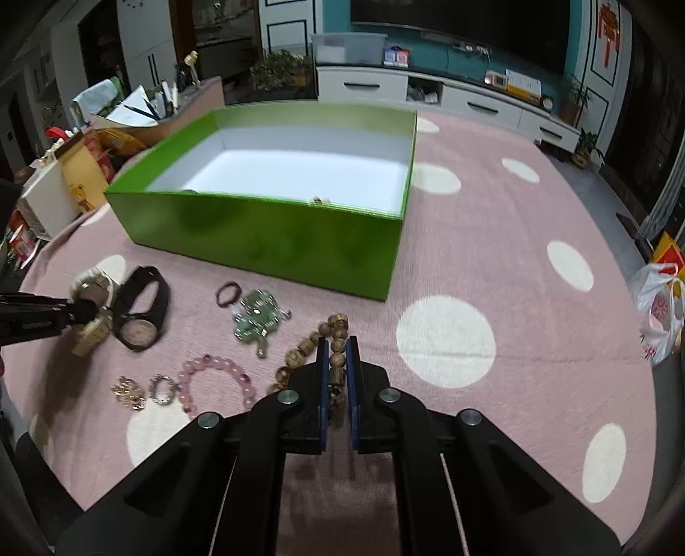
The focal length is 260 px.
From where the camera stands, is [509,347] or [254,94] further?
[254,94]

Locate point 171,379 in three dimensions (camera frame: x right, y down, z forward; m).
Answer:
(-0.112, 0.068, 0.141)

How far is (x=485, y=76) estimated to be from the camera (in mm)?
1298

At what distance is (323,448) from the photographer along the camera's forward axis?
0.061m

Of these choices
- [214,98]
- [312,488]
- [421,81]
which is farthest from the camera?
[421,81]

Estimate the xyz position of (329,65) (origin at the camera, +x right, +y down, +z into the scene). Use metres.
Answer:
(-0.057, -1.383, 1.304)

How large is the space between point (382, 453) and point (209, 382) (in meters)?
0.113

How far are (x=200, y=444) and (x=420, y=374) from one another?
0.130 m

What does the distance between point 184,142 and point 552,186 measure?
1.752 feet

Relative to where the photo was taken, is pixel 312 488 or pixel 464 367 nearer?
pixel 312 488

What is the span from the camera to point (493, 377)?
0.141 meters

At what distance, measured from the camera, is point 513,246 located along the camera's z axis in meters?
0.212

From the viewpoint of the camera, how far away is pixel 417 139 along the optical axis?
1.162 feet

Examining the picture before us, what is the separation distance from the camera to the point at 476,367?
0.480 feet

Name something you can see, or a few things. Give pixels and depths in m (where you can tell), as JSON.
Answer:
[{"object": "open green box", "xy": [274, 231], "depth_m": 0.150}, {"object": "plastic bag", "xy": [659, 308]}, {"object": "brown wooden bead bracelet", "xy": [336, 336]}, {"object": "black watch", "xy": [141, 308]}, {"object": "pink bead bracelet", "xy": [218, 377]}, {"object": "TV cabinet", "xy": [450, 99], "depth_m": 1.325}]

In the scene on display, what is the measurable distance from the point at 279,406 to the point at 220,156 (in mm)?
370

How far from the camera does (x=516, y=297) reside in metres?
0.177

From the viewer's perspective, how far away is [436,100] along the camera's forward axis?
4.607 ft
